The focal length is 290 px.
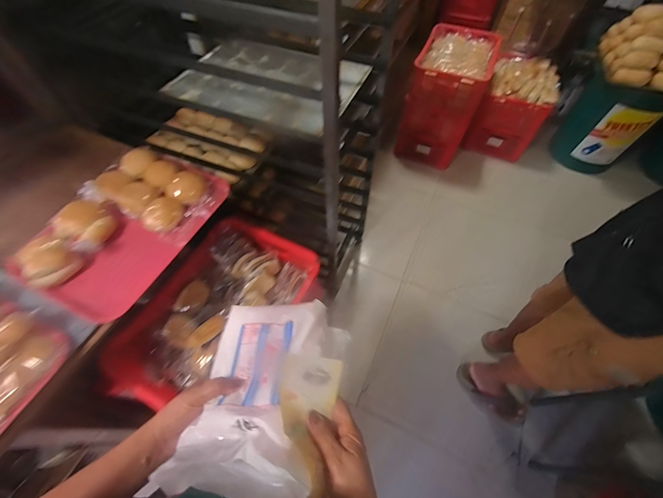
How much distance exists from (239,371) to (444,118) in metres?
1.525

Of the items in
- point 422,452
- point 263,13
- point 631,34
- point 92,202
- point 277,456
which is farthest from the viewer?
point 631,34

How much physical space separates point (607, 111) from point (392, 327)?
150.8cm

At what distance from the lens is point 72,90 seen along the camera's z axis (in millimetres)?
931

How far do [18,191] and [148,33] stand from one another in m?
0.740

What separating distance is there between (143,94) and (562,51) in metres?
2.194

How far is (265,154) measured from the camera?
1043mm

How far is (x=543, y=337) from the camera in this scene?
2.567 feet

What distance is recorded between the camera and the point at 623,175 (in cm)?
159.8

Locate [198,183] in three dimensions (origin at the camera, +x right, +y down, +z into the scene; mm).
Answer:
(-320, -158, 705)

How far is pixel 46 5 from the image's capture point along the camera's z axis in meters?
0.822

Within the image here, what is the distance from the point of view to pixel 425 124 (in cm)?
154.3

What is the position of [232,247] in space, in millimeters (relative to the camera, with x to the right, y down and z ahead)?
(-303, -5, 896)

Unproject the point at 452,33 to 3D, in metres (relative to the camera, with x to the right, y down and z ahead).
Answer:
(0.633, -1.129, 1.541)

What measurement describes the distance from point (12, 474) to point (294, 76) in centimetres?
115.7

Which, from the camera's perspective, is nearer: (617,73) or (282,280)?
(282,280)

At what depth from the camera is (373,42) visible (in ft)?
3.747

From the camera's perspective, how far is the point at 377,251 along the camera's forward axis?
156.2 centimetres

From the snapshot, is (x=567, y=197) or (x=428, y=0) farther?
(x=428, y=0)

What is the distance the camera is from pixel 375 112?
86.2 cm

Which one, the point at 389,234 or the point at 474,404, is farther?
the point at 389,234

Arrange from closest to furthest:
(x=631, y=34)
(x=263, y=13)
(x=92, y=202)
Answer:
(x=92, y=202)
(x=263, y=13)
(x=631, y=34)

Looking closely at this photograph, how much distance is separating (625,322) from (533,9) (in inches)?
78.42
